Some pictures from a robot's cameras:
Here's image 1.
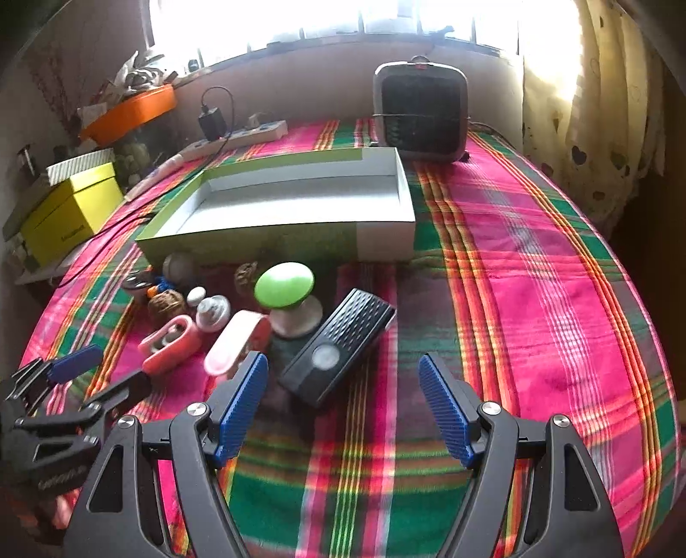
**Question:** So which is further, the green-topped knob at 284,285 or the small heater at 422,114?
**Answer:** small heater

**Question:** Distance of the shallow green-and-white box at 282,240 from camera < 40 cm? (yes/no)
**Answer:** Yes

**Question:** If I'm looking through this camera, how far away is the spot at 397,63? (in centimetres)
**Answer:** 22.3

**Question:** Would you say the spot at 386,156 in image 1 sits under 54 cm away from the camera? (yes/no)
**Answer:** Yes

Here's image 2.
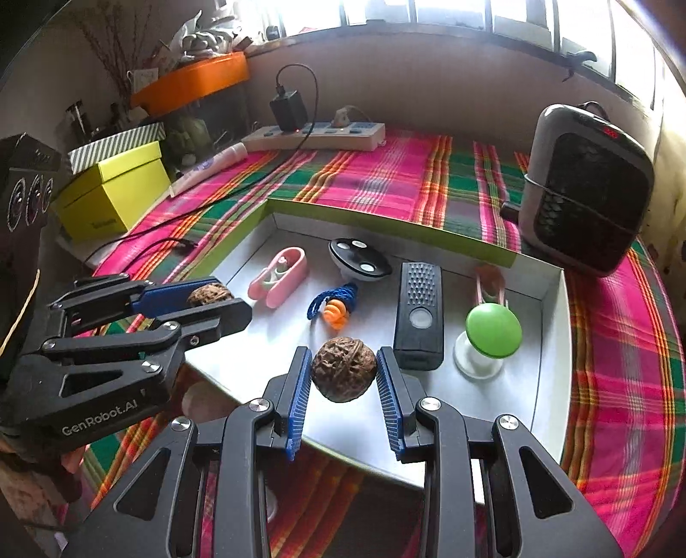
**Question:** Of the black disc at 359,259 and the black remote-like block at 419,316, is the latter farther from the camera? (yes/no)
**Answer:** No

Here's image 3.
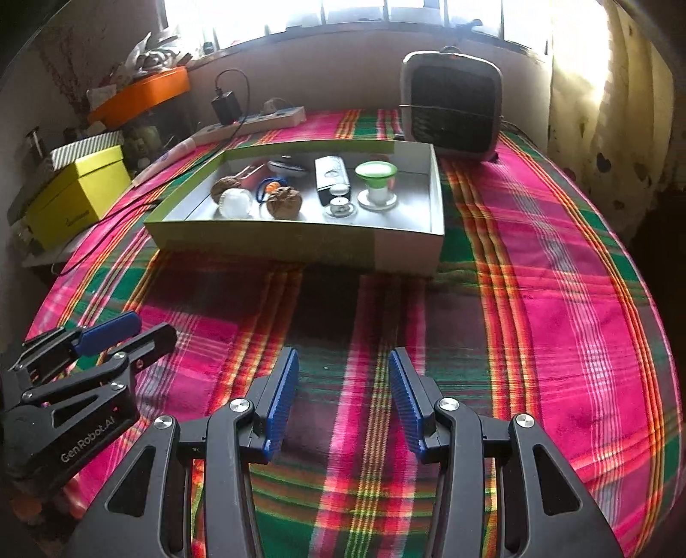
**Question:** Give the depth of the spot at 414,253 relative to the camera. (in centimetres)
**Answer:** 14.5

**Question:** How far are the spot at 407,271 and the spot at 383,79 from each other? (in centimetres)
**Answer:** 53.8

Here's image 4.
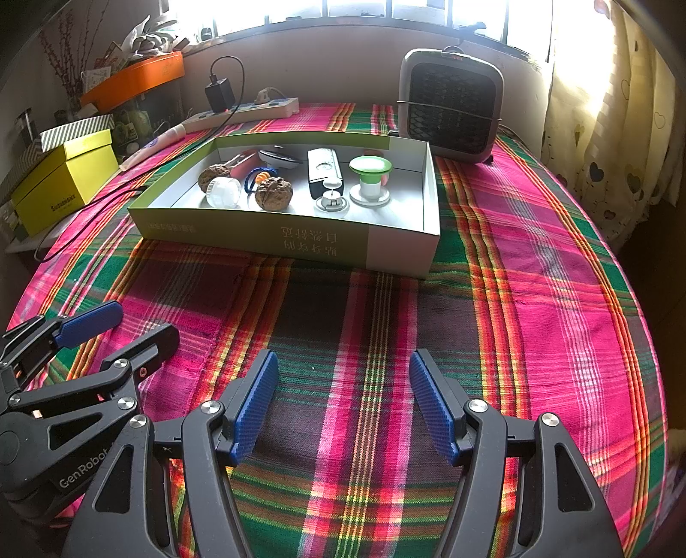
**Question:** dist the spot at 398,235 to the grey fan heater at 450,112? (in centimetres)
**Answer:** 20.2

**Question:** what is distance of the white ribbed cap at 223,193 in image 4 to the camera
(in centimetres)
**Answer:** 18.8

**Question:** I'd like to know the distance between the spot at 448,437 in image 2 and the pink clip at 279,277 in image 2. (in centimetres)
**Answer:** 15.1

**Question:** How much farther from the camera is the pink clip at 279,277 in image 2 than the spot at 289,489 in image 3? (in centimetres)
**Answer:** 9.3

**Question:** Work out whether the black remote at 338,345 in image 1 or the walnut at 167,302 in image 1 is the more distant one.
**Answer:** walnut

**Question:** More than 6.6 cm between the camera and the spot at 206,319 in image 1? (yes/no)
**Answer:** Yes

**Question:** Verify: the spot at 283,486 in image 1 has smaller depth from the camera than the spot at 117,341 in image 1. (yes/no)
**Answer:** Yes

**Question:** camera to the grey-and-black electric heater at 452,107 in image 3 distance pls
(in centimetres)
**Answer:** 21.7

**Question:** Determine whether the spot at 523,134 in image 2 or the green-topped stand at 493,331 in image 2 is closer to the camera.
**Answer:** green-topped stand at 493,331 in image 2

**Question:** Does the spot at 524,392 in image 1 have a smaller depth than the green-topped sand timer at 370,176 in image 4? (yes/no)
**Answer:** Yes

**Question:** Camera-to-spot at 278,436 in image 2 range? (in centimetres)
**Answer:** 7.0

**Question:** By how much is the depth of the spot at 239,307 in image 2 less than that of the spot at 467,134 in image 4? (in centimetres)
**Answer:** 10.1

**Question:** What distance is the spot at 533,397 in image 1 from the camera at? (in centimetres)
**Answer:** 10.6

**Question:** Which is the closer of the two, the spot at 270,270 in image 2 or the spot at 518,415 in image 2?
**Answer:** spot at 518,415 in image 2

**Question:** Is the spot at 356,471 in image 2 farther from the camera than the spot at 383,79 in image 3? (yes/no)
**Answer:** No

